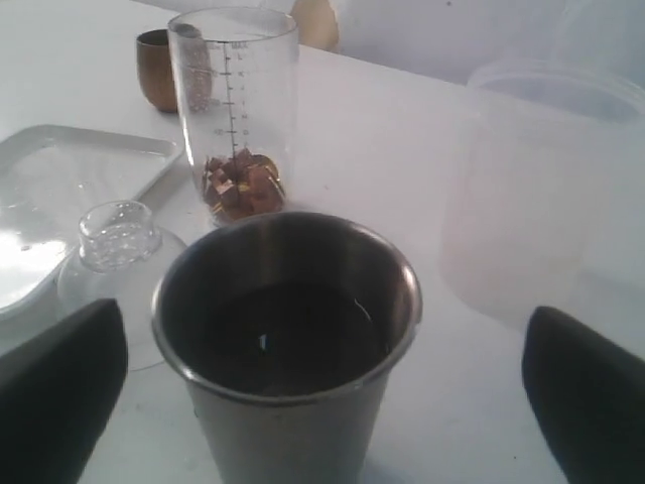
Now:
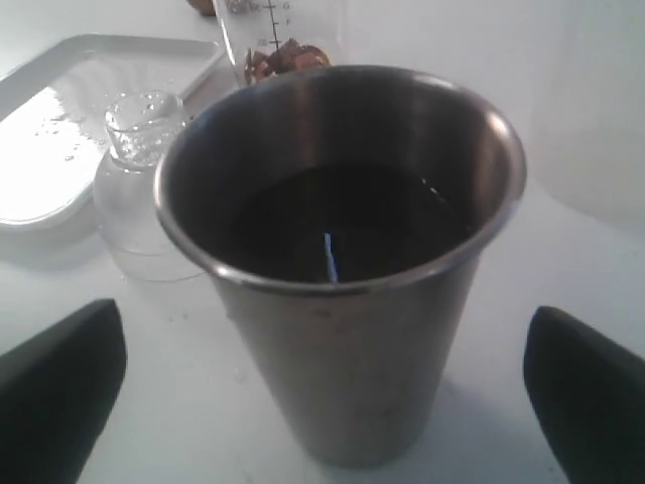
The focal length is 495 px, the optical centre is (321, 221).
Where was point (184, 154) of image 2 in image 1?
[173, 283]
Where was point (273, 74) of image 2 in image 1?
[228, 181]
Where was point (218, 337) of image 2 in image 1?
[171, 426]
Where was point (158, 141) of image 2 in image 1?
[125, 245]
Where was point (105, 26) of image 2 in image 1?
[64, 116]
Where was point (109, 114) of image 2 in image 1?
[83, 222]
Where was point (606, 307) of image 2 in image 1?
[498, 397]
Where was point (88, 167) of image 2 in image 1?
[46, 259]
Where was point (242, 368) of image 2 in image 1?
[193, 456]
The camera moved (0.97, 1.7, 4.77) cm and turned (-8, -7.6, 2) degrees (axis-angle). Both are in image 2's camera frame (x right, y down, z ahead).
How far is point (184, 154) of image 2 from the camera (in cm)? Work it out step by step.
In image 1: (173, 283)
Lens distortion: small
With the camera's turn undone = (173, 283) rotated by (8, 7.6, -2) degrees = (244, 216)
Parallax in y = 216 - 154 = 62 px
Pixels from centre = 216 - 221 = -5 px
Depth = (focal length · move down - pixels from centre · move ahead) / parallax = (495 · 1.7 - (-5) · 4.77) / 62 = (841.5 - (-23.85)) / 62 = 865.35 / 62 = 14.0 cm
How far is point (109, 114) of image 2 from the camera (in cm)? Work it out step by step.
In image 1: (83, 222)
Lens distortion: small
With the camera's turn undone = (83, 222) rotated by (8, 7.6, -2) degrees = (157, 161)
Parallax in x = 157 - 109 = 48 px
Pixels from centre = 157 - 321 = -164 px
Depth = (focal length · move right - pixels from centre · move ahead) / parallax = (495 · 0.97 - (-164) · 4.77) / 48 = (480.15 - (-782.28)) / 48 = 1262.43 / 48 = 26.3 cm
